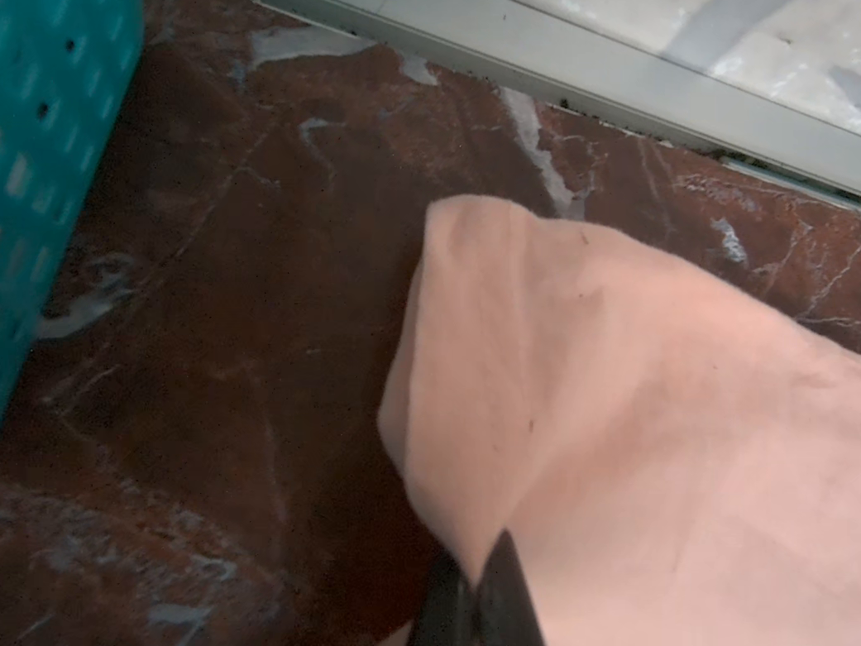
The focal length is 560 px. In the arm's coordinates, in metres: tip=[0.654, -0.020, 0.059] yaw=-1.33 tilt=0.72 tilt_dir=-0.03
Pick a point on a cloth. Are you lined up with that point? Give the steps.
Cloth: pixel (813, 561)
Where the gripper would land, going straight down: (431, 514)
Offset right in the picture ≈ 0.099 m
Offset up in the picture ≈ -0.015 m
Picture right, in the arm's axes = (cos(yaw), sin(yaw)) = (cos(-1.33), sin(-1.33)) = (0.238, -0.971)
Picture up, in the arm's axes = (-sin(yaw), cos(yaw)) = (0.971, 0.238)
Move = offset right · picture right + offset up · picture up = 0.099 · (0.238, -0.971) + (-0.015) · (0.971, 0.238) = (0.009, -0.100) m
Goal = tip + move = (0.654, -0.020) + (0.009, -0.100) = (0.663, -0.120) m
Length of the move = √(0.009² + (-0.100)²) = 0.100 m
Lined up (within 0.02 m)? 0.100 ≥ 0.02, so no
